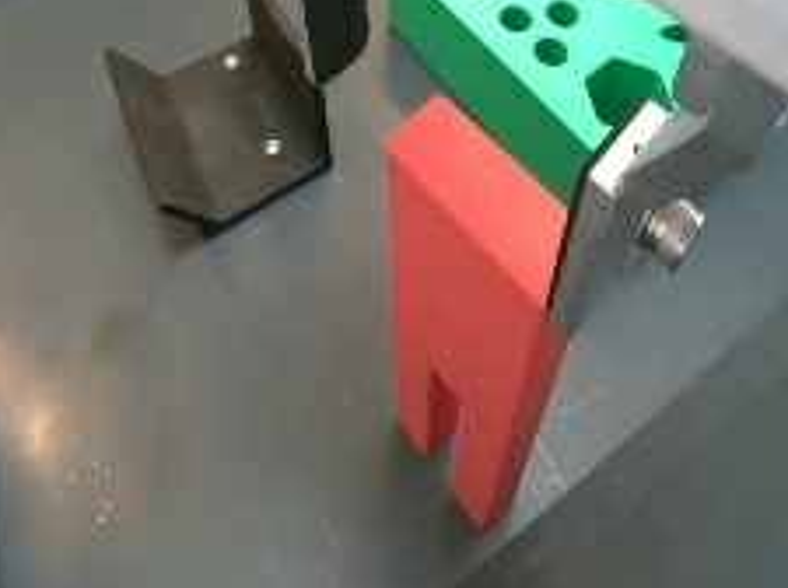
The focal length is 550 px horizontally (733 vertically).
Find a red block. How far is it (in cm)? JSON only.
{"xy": [474, 236], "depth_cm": 14.8}
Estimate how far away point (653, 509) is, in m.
0.23
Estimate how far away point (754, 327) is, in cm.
31.0
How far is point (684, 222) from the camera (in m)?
0.11
